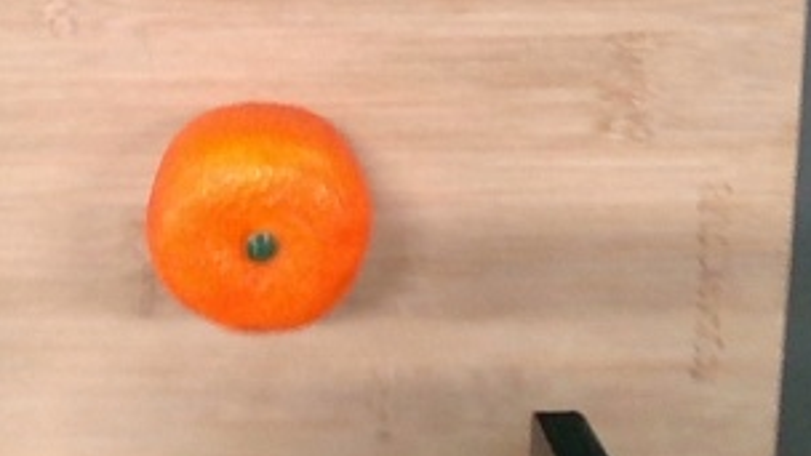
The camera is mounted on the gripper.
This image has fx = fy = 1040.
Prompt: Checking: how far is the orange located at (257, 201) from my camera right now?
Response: 28.5 centimetres

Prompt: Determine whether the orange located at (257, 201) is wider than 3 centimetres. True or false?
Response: true

